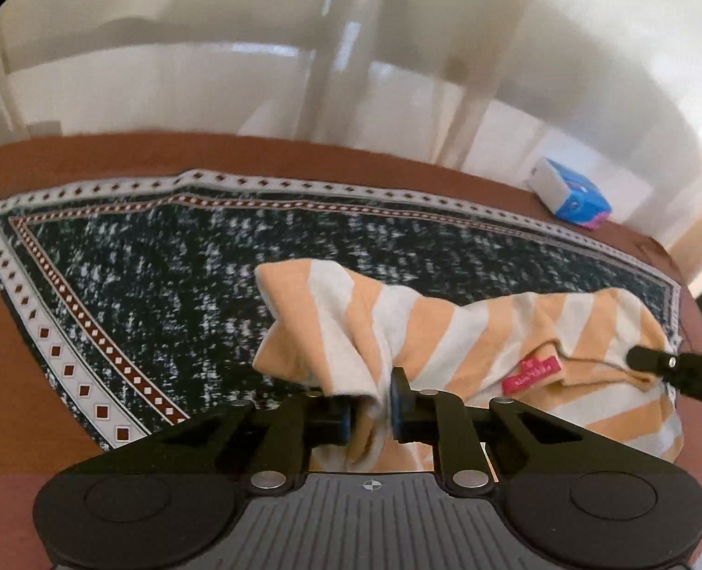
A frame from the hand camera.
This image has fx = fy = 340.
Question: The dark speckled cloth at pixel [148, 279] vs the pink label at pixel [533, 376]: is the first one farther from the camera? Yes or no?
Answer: Yes.

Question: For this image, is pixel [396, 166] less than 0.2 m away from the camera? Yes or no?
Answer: No.

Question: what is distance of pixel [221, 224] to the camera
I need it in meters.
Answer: Its depth is about 0.306 m.

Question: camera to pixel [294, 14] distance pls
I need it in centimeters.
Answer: About 28.0 cm from the camera.

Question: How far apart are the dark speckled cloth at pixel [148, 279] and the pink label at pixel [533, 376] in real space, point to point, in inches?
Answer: approx 11.8 in

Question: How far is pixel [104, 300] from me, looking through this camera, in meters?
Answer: Maybe 0.227 m.

